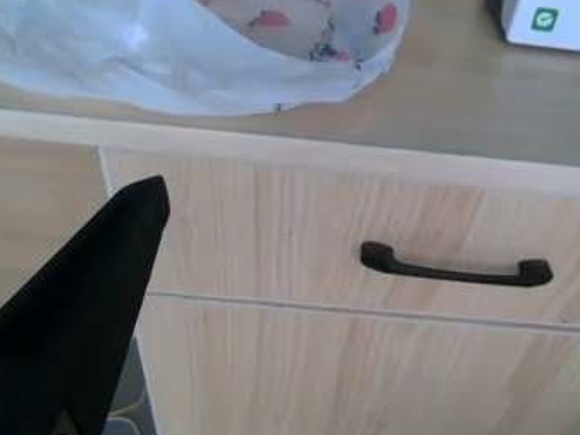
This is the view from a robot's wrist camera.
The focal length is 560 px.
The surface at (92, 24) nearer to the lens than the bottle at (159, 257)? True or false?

not in this picture

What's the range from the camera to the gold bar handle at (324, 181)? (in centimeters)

not in frame

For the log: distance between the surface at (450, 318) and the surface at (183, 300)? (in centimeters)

19.9

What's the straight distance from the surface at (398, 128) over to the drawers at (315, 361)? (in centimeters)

22.4

